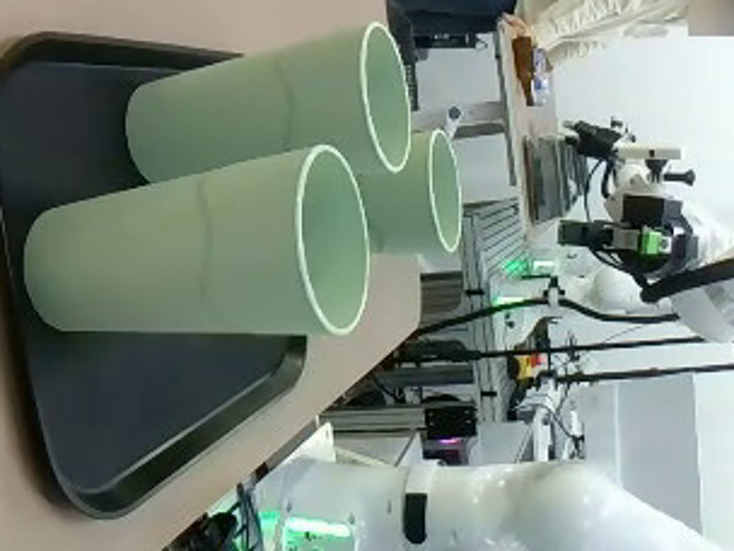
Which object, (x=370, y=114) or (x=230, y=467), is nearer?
(x=370, y=114)

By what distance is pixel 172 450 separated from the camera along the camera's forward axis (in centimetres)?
52.2

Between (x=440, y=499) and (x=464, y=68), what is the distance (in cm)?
241.5

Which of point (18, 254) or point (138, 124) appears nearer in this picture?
point (18, 254)

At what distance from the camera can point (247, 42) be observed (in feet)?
2.151

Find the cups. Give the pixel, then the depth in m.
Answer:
(199, 250), 0.372 m

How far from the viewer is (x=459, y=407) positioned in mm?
2665

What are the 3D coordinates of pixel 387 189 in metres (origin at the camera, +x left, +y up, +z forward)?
(-0.013, 0.055, 0.563)

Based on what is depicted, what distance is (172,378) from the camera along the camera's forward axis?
0.530 meters

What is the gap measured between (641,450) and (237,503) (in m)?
1.846

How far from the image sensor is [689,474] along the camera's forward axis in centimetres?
234.4

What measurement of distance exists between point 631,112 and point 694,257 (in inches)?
103.51

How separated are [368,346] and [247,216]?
20.86 inches

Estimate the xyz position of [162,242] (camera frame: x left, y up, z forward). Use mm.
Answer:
(90, 15, 378)

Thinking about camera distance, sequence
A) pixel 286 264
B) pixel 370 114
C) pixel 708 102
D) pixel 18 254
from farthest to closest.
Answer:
pixel 708 102 → pixel 370 114 → pixel 18 254 → pixel 286 264

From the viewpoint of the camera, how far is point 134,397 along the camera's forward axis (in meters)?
0.489

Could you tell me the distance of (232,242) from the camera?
366 millimetres

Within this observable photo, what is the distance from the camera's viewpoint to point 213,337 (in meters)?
0.584
